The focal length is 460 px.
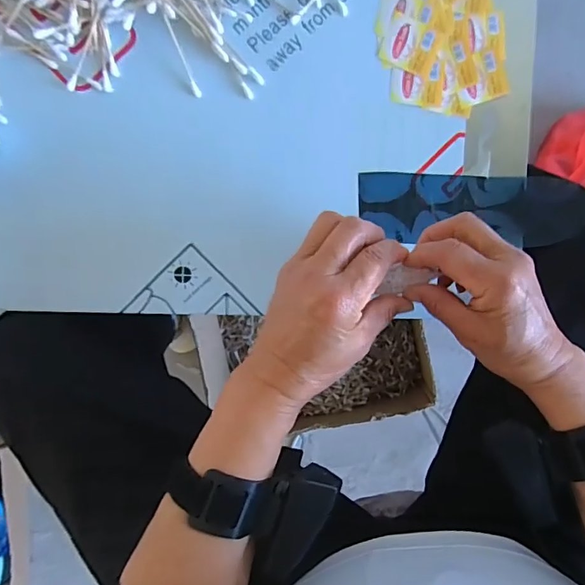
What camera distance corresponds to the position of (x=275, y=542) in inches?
11.37

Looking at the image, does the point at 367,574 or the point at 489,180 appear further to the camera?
the point at 489,180

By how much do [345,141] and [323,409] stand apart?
0.512 meters

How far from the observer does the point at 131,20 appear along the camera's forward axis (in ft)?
1.321

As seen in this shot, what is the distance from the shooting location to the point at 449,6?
1.271ft

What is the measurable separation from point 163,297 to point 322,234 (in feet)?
0.589

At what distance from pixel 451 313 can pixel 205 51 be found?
0.937ft

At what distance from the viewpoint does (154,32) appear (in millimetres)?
407

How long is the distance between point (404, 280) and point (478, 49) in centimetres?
21.9

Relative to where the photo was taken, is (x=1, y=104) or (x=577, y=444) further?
(x=1, y=104)

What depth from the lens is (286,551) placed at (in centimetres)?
29.0

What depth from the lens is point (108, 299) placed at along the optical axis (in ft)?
1.398

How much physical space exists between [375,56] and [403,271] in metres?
0.195

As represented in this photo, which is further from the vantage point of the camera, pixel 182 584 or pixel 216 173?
pixel 216 173

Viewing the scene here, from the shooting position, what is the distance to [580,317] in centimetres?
34.5

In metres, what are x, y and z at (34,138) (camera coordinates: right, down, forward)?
(-0.193, -0.116, 0.431)

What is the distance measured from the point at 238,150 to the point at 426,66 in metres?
0.172

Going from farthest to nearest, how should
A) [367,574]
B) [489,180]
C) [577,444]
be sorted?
[489,180] → [367,574] → [577,444]

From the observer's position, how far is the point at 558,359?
26.9 centimetres

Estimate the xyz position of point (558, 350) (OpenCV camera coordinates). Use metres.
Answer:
(0.176, 0.038, 0.271)

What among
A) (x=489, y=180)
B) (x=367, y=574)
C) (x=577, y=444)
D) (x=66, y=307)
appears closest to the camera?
(x=577, y=444)

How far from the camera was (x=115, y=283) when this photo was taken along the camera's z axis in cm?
42.7

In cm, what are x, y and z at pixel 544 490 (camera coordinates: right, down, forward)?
(17.0, 13.3, 26.9)
